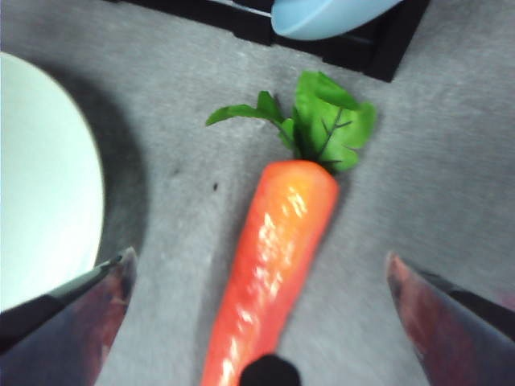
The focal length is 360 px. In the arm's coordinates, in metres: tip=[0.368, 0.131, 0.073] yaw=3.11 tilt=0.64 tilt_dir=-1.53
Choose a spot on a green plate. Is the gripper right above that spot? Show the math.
Green plate: at (40, 178)
Going straight down, the gripper lands at: (266, 266)
Error right in the image ≈ -0.131 m
Error up in the image ≈ 0.051 m
Image right, in the arm's axes = (cos(yaw), sin(yaw)) = (cos(3.11), sin(3.11)) = (-1.000, 0.032)
Image up, in the arm's axes = (-sin(yaw), cos(yaw)) = (-0.032, -1.000)
Move = error right × image right + error up × image up = -0.131 × (-1.000, 0.032) + 0.051 × (-0.032, -1.000) = (0.129, -0.055) m
Goal = tip + move = (0.368, 0.131) + (0.129, -0.055) = (0.497, 0.076) m
Distance to move = √(0.129² + (-0.055)²) = 0.140 m
Lined up (within 0.02 m)? 0.140 ≥ 0.02, so no
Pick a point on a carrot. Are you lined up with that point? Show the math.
Carrot: at (278, 242)
Going straight down, the gripper lands at: (266, 266)
Error right in the image ≈ 0.006 m
Error up in the image ≈ 0.010 m
Image right, in the arm's axes = (cos(yaw), sin(yaw)) = (cos(3.11), sin(3.11)) = (-1.000, 0.032)
Image up, in the arm's axes = (-sin(yaw), cos(yaw)) = (-0.032, -1.000)
Move = error right × image right + error up × image up = 0.006 × (-1.000, 0.032) + 0.010 × (-0.032, -1.000) = (-0.006, -0.010) m
Goal = tip + move = (0.368, 0.131) + (-0.006, -0.010) = (0.362, 0.121) m
Distance to move = √((-0.006)² + (-0.010)²) = 0.012 m
Lined up (within 0.02 m)? 0.012 < 0.02, so yes
